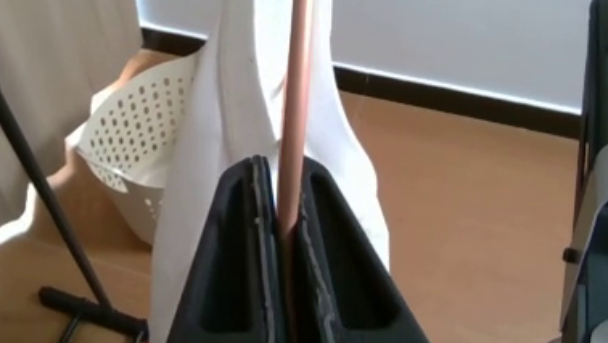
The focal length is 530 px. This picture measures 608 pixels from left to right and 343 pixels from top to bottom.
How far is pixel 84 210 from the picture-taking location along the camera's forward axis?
1.33 metres

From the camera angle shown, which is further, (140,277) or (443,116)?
(443,116)

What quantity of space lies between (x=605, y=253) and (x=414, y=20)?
3.806 ft

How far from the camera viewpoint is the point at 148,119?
1.33 m

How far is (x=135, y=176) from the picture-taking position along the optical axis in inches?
53.03

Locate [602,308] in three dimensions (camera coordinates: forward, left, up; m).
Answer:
(0.348, -0.184, -0.086)

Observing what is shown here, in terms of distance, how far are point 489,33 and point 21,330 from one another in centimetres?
135.3

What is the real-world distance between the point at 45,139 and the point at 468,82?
3.815 ft

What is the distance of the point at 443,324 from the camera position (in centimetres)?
121.3

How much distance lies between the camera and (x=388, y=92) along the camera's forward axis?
1625mm

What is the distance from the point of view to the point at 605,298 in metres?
0.35

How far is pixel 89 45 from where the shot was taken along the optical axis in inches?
56.35

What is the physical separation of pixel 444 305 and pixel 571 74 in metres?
0.69

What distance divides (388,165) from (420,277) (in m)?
0.35

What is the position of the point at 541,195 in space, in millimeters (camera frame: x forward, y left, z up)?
(1465, -615, -66)

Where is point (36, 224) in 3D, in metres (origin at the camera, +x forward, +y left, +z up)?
(1.293, 0.703, -0.138)

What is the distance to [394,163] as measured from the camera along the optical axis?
150.8 cm

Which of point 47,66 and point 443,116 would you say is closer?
point 47,66

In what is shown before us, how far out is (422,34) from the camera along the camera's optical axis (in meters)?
1.46

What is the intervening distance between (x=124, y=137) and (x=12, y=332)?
53.3cm
